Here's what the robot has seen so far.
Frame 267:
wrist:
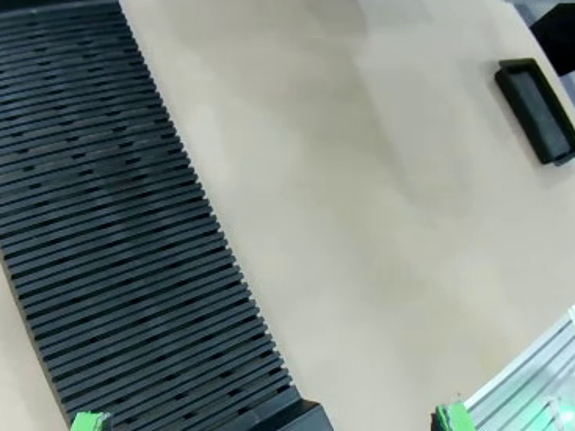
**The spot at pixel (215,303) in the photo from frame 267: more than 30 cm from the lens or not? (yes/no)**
yes

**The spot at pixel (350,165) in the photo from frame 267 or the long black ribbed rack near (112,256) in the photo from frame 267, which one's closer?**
long black ribbed rack near (112,256) in the photo from frame 267

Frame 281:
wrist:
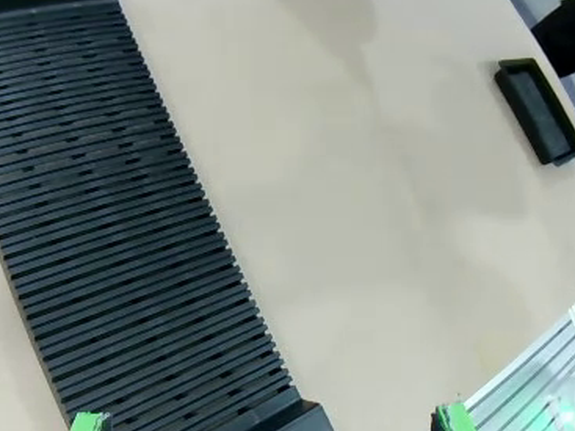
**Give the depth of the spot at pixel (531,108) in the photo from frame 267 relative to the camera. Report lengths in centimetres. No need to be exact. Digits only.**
87

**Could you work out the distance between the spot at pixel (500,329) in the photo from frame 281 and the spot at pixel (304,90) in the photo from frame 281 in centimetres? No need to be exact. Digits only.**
36

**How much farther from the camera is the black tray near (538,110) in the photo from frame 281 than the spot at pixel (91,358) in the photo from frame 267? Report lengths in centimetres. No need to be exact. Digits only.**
52

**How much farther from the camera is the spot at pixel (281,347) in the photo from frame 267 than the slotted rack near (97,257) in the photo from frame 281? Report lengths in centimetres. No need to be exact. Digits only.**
8

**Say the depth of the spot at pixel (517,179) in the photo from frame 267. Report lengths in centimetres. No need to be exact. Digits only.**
78

